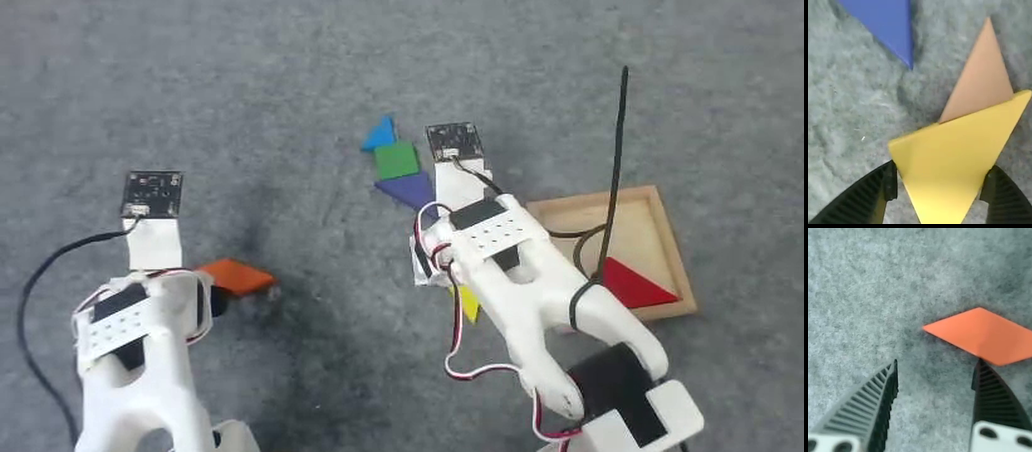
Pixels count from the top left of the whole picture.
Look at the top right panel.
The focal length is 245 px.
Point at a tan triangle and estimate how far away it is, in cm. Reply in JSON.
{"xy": [981, 76], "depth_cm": 10.9}
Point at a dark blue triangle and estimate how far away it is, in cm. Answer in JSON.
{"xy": [883, 22], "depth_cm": 10.3}
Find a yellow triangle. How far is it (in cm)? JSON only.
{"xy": [956, 148], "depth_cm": 11.3}
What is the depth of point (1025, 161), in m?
0.122
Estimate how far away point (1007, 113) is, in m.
0.111
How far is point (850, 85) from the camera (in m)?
0.120
